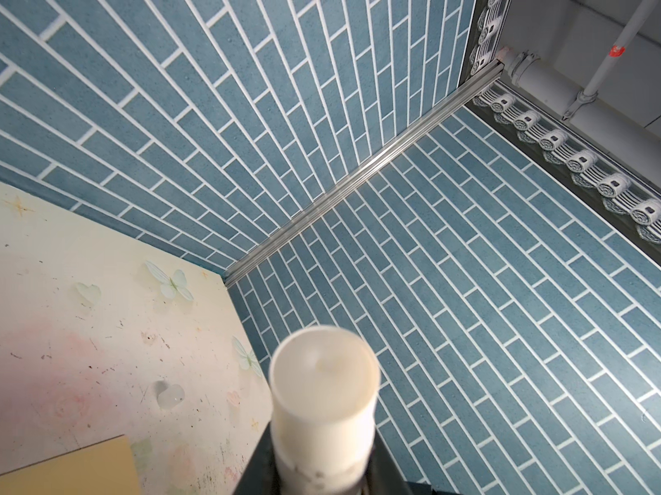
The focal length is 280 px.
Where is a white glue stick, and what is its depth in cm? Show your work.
Location: (324, 373)
Endpoints: (273, 410), (374, 410)
Size in pixels = 374 - 273 = 101 px
Real size ≈ 2.2 cm
Distance = focal length * real size / size in pixels = 280 * 2.2 / 101 = 6.1 cm
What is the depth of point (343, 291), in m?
0.747
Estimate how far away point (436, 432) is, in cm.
60.2
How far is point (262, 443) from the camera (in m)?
0.081
